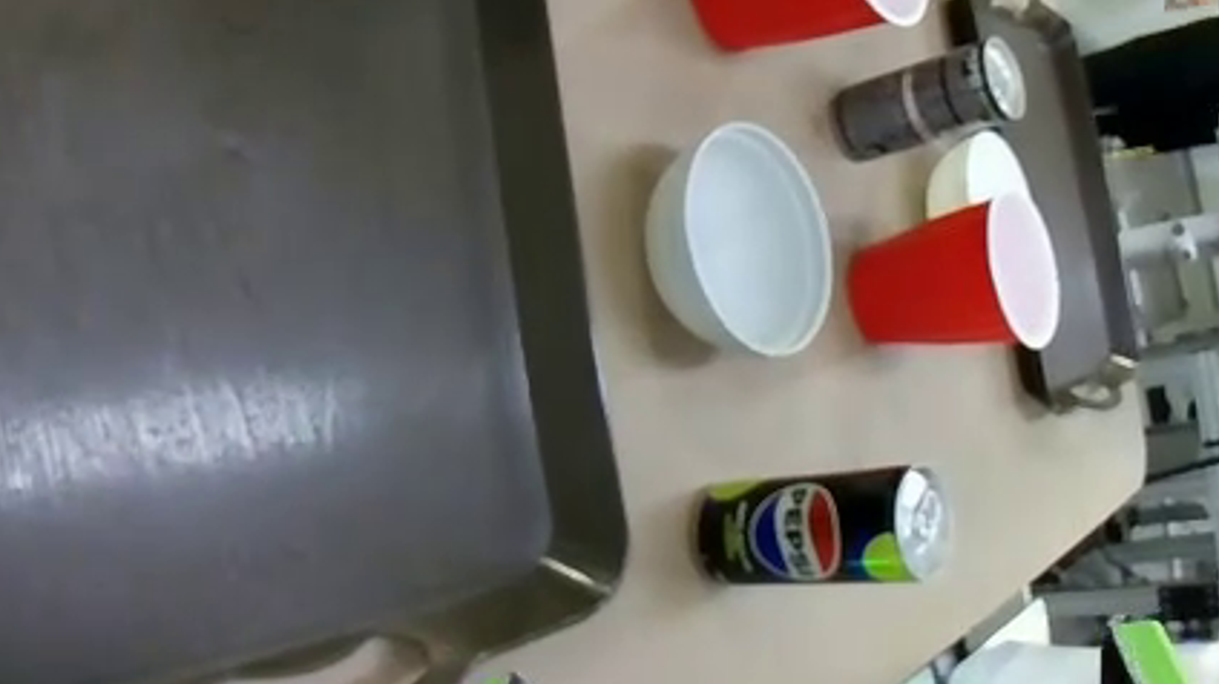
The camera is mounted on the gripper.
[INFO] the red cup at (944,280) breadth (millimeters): 85
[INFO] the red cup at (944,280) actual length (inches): 5
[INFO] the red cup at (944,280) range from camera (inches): 26
